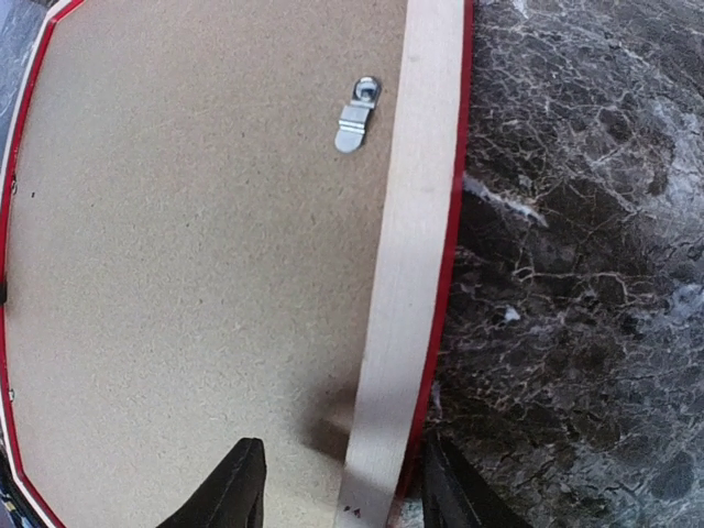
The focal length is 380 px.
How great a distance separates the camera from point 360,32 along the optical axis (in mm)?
109

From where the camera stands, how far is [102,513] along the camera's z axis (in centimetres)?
17.0

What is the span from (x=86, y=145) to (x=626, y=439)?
0.263 meters

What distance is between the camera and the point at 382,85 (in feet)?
0.348

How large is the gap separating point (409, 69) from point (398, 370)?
0.084 meters

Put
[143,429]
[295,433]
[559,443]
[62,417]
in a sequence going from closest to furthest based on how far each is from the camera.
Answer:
[559,443] → [295,433] → [143,429] → [62,417]

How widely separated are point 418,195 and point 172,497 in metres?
0.168

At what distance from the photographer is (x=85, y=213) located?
0.163 m

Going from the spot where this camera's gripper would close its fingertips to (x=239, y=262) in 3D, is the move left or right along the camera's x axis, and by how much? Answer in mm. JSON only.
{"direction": "left", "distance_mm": 35}

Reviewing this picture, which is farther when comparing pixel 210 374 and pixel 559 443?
pixel 210 374

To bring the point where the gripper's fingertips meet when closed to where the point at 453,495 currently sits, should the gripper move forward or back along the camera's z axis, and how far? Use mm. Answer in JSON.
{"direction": "back", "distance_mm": 28}

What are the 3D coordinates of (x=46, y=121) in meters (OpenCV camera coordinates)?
(-0.205, -0.099, 0.193)

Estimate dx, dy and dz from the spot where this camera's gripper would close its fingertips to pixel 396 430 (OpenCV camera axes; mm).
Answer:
(15, -6, 3)

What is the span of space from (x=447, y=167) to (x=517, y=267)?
3.3 cm

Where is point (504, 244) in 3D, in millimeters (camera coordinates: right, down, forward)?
(44, -5, 95)

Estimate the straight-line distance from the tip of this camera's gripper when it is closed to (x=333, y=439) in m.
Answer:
0.018

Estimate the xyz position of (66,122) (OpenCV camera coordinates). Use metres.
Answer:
(-0.171, -0.088, 0.179)

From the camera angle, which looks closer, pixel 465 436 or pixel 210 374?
pixel 465 436

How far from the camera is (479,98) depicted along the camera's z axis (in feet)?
0.320

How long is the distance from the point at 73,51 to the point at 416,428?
0.300 m

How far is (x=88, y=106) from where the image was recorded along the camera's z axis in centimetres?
16.8

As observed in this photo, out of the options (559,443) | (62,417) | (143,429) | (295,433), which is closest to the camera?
(559,443)

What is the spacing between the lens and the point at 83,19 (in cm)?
18.8

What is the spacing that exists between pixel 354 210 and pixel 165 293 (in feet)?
0.274

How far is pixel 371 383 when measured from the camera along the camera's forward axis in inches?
3.94

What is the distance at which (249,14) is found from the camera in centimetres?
12.6

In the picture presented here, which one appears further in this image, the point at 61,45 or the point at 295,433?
the point at 61,45
